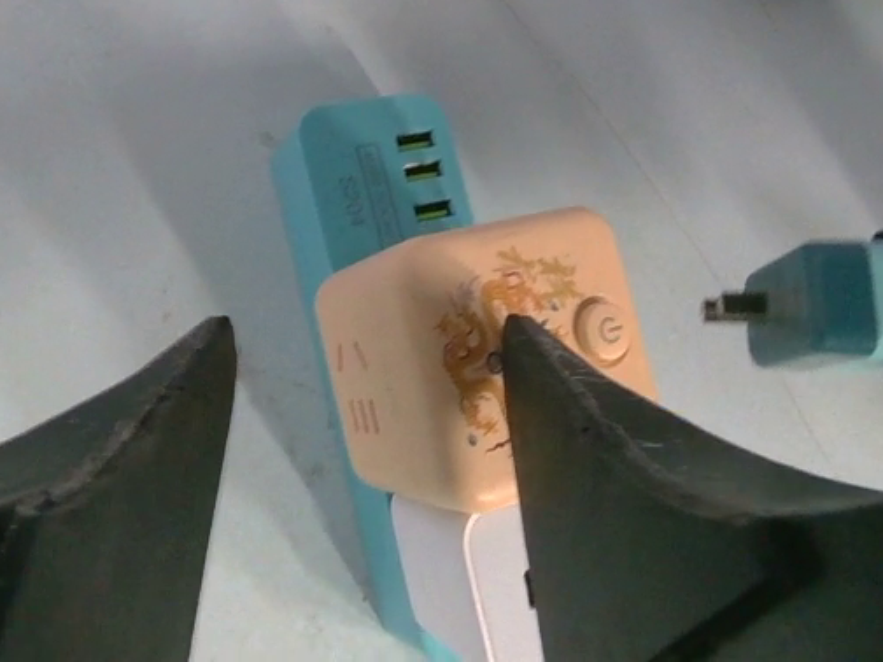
<question>Give the pixel coordinates of a power strip.</question>
<answer><360, 165></answer>
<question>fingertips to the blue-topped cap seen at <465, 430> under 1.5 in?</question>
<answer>I can't find the blue-topped cap in this picture.</answer>
